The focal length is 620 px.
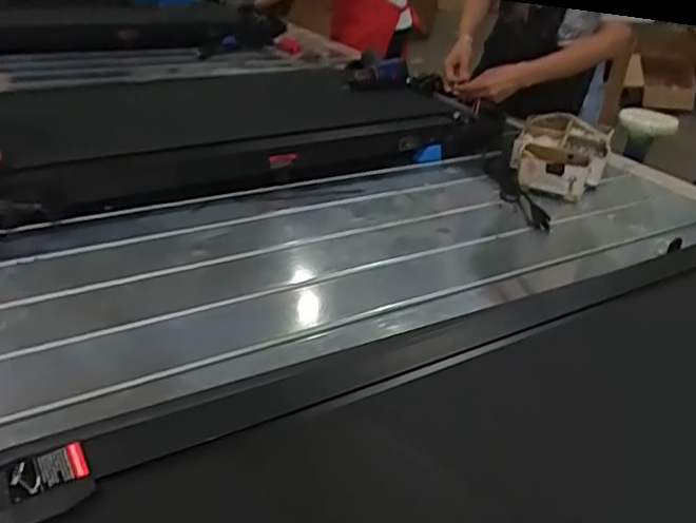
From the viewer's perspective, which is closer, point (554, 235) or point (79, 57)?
point (554, 235)

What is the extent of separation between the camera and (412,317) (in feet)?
2.62

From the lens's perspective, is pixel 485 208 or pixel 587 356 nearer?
pixel 587 356

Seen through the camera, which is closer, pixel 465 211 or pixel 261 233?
pixel 261 233

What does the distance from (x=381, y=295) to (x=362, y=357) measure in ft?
1.04

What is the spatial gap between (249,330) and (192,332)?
7.8 cm

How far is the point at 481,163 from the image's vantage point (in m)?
1.35

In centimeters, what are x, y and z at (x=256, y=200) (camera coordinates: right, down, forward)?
(-16.1, -10.7, 109.6)

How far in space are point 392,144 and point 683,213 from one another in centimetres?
57.7

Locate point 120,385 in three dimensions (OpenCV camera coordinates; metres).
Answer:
(-0.230, 0.125, 0.628)

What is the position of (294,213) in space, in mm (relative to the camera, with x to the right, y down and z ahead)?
(-91, -82, 1064)

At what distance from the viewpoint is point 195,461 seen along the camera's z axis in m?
0.46

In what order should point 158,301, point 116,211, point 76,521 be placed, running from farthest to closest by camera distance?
point 116,211 > point 158,301 > point 76,521

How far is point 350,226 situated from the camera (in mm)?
1054

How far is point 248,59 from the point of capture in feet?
7.17

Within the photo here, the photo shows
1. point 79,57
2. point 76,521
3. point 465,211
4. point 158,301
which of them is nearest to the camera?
point 76,521

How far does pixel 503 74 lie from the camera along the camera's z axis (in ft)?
4.66

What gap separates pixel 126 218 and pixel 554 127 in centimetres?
93.7

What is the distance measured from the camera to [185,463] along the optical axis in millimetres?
459

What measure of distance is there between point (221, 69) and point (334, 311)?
1489 mm

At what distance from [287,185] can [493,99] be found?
1.784 feet

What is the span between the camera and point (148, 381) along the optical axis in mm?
643

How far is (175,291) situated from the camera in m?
0.85
